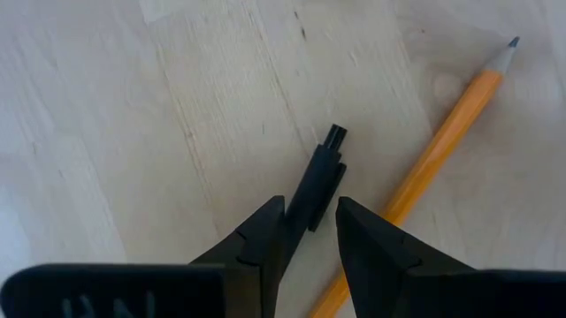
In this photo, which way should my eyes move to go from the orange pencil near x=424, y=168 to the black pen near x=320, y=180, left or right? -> left
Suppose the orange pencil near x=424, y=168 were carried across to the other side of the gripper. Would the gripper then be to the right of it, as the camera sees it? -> yes
